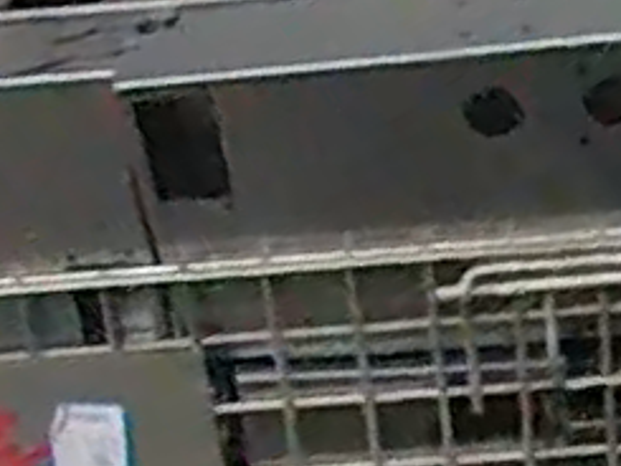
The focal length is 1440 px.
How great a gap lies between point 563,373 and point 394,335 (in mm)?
105

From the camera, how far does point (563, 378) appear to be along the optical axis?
0.86 metres

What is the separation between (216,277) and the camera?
0.86m

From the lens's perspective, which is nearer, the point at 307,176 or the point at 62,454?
the point at 307,176

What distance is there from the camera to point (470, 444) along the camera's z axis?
89.4cm

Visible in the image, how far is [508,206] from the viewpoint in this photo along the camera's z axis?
2.703 feet

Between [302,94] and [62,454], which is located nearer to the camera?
[302,94]

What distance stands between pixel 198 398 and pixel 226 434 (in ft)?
0.10

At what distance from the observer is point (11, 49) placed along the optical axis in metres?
0.92

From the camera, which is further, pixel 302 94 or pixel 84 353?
pixel 84 353

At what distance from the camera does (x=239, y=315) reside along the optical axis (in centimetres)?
86.5

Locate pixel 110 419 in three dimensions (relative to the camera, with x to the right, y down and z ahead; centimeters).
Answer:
(-12.3, 11.4, 89.9)

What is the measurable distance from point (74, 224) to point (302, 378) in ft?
0.55

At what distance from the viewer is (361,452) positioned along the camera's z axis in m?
0.90

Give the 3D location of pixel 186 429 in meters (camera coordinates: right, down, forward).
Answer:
(-0.077, 0.121, 0.904)

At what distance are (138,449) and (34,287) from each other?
0.13 metres

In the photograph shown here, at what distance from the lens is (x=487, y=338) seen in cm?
86.1

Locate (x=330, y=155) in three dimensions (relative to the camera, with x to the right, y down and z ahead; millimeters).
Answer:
(11, -43, 810)

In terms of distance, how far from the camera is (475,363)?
0.87 m

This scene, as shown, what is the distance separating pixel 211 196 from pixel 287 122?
67 mm

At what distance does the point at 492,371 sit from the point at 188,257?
195 mm
